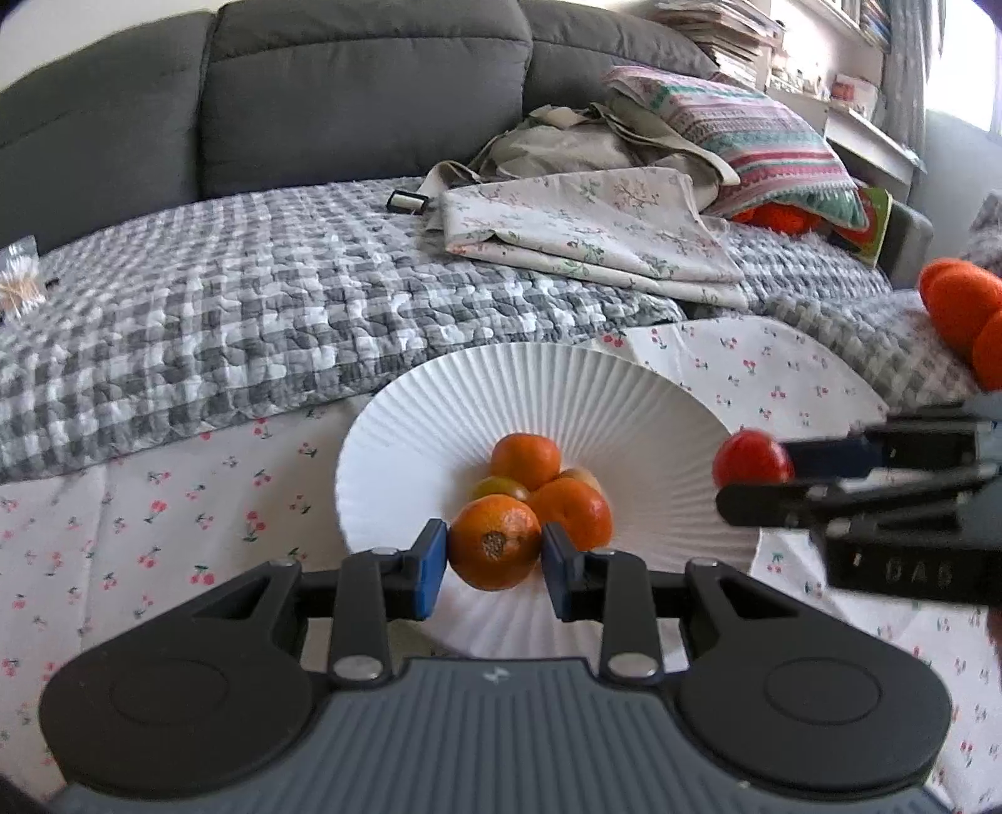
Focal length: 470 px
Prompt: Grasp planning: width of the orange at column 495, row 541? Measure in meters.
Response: 0.029 m.

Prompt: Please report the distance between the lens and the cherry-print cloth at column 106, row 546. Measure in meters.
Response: 0.198 m.

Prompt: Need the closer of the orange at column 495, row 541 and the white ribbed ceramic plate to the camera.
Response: The orange.

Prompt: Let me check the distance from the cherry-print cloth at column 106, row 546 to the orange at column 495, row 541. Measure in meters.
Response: 0.243 m.

